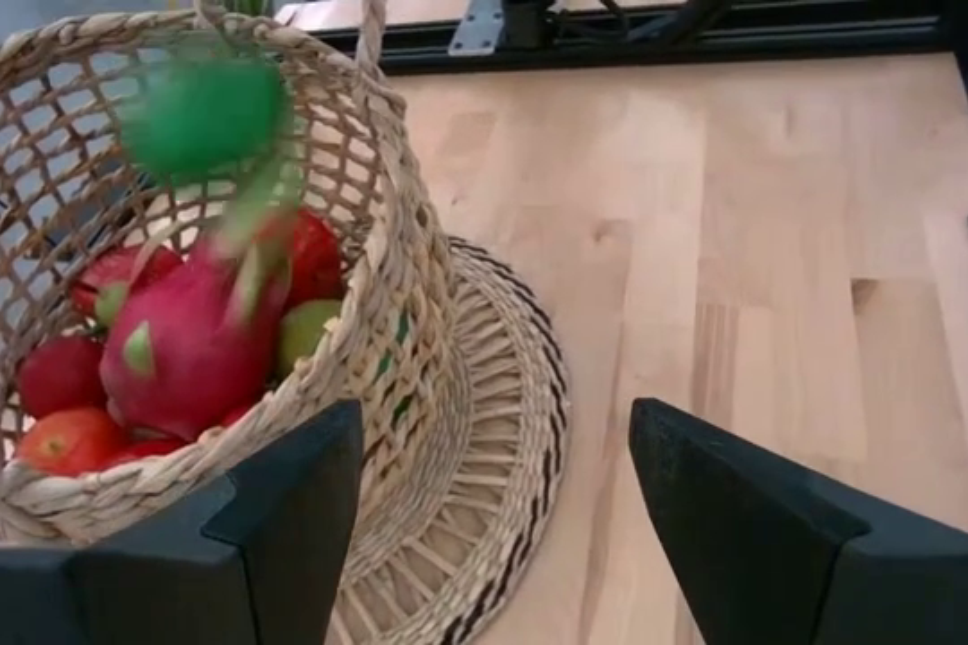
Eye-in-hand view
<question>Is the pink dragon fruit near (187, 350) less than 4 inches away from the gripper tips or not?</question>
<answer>no</answer>
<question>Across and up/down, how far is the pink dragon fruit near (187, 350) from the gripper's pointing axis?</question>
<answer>left 5.4 inches and down 2.1 inches</answer>
